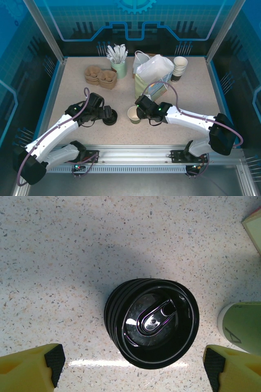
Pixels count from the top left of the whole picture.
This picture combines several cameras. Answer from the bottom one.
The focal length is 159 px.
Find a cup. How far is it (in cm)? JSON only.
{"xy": [242, 322], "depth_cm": 20.1}
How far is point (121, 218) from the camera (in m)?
0.214
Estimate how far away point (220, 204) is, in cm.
24.5
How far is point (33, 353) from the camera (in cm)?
7.6
